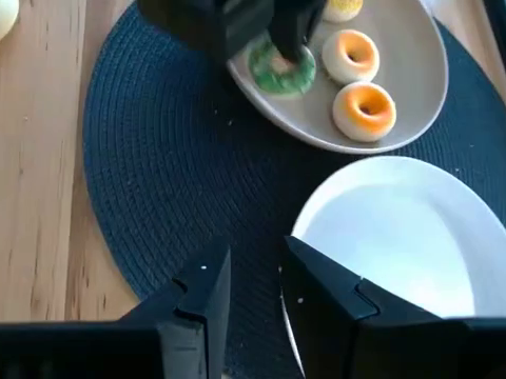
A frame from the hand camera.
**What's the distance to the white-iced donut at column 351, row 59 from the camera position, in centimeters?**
27.6 centimeters.

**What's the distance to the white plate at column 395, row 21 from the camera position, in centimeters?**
29.7 centimeters.

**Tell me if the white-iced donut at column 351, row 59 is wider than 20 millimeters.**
Yes.

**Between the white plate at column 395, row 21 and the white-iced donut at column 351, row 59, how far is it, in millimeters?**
Estimated: 66 millimeters.

